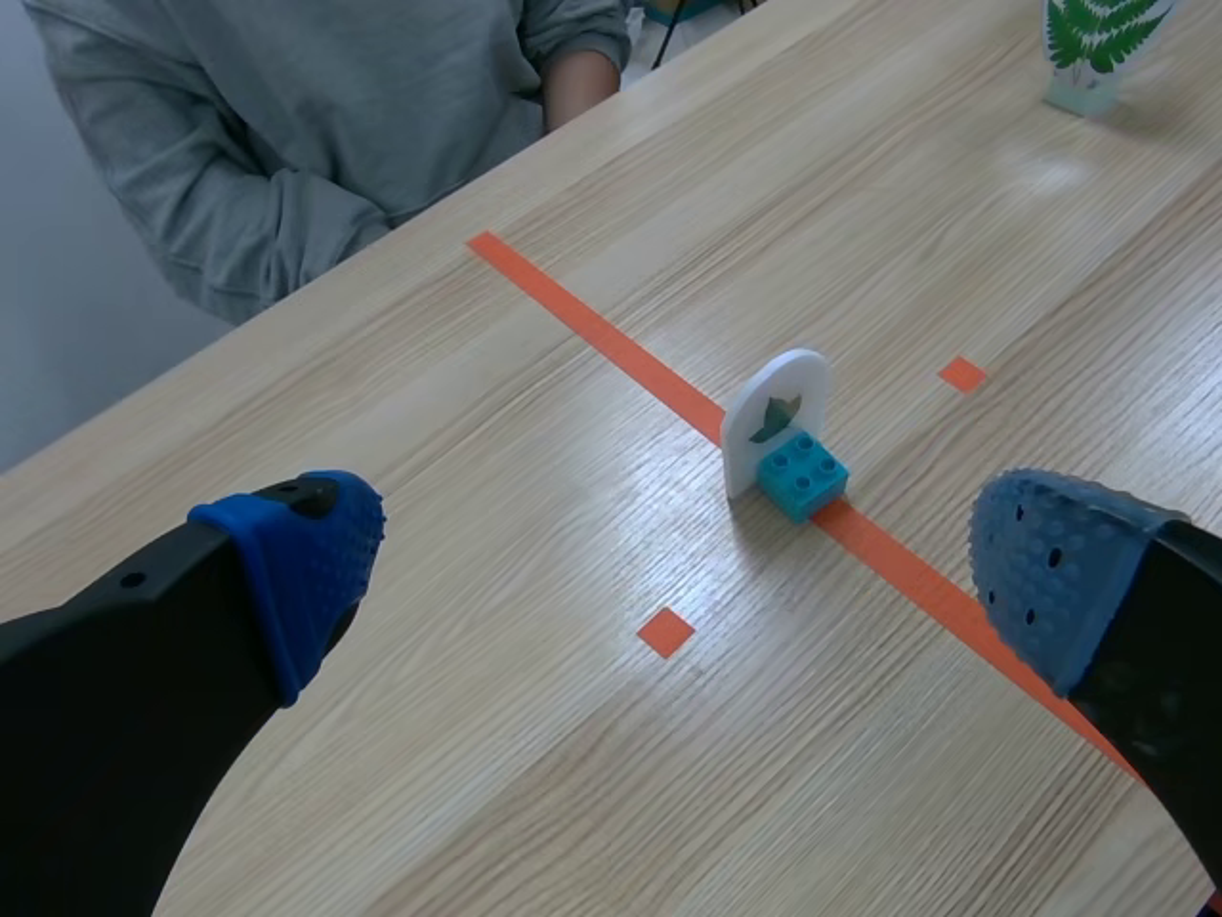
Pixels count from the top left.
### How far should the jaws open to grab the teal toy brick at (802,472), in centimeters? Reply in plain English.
A grasp on the teal toy brick at (802,472) requires a jaw opening of about 3.7 cm.

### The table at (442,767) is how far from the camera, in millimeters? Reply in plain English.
Looking through the camera, the table at (442,767) is about 338 mm away.

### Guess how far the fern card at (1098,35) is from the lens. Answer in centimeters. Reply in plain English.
The distance from the camera to the fern card at (1098,35) is 48.4 cm.

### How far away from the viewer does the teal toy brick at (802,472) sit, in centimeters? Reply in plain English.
From the viewpoint of this photo, the teal toy brick at (802,472) is 36.7 cm away.

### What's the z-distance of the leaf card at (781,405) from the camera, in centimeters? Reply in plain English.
The camera sees the leaf card at (781,405) at a depth of 34.9 cm.

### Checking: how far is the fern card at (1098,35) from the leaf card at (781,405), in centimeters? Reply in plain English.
The distance of the fern card at (1098,35) from the leaf card at (781,405) is about 37.3 cm.

